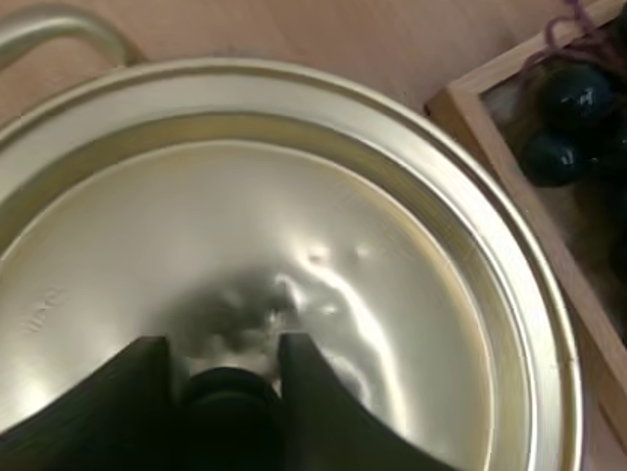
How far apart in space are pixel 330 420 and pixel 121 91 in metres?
0.092

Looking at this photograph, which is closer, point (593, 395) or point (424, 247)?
point (424, 247)

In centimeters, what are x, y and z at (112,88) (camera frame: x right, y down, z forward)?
(-4.7, -3.4, 13.5)

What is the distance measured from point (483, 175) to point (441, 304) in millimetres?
34

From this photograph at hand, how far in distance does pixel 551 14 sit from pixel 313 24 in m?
0.093

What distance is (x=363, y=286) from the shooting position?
147 millimetres

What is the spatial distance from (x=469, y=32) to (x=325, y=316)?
5.51 inches

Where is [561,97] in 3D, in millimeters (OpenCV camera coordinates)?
(76, -43, 182)

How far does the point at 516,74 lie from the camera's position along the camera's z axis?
206 millimetres

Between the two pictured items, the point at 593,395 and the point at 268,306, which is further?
the point at 593,395

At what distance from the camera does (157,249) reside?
0.143 metres

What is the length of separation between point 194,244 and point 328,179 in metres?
0.037

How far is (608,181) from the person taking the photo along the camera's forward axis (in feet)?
0.643

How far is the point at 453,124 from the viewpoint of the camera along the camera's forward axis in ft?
0.686

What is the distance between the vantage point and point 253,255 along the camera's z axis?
0.145m

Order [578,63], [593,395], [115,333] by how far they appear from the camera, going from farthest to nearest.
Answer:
[593,395] > [578,63] > [115,333]

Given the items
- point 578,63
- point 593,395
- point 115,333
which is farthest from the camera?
point 593,395

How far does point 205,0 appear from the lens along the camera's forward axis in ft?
0.727

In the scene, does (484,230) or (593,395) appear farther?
(593,395)

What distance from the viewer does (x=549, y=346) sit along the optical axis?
0.481 feet

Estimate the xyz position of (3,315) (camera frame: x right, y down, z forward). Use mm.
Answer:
(-75, 19, 139)

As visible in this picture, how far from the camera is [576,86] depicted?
18.0 cm

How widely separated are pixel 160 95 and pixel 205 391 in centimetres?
6.9
